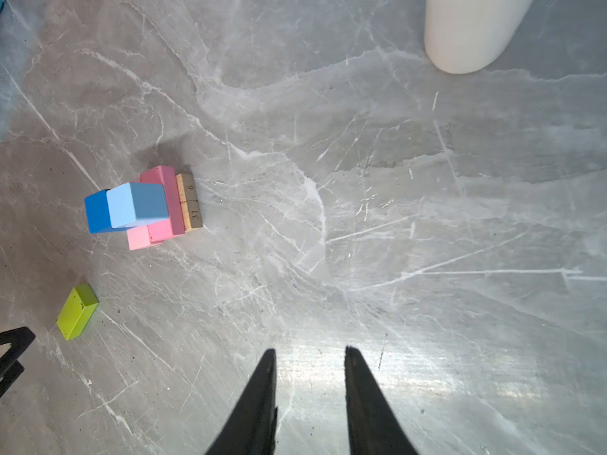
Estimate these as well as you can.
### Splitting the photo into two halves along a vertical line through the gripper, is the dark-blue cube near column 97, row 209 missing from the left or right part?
right

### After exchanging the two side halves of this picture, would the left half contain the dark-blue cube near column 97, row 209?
no

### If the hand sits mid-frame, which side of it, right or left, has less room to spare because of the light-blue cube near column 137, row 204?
left

